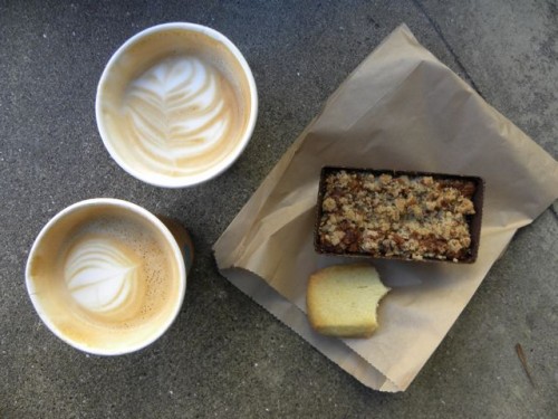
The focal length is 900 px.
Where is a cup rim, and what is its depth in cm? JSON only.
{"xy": [189, 178], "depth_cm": 50.9}
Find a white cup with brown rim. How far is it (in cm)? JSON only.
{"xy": [108, 276], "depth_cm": 53.3}
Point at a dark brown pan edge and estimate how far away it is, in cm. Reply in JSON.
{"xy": [401, 172], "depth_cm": 54.4}
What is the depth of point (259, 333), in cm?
58.6
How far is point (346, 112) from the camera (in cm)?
55.0
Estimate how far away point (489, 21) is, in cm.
58.6
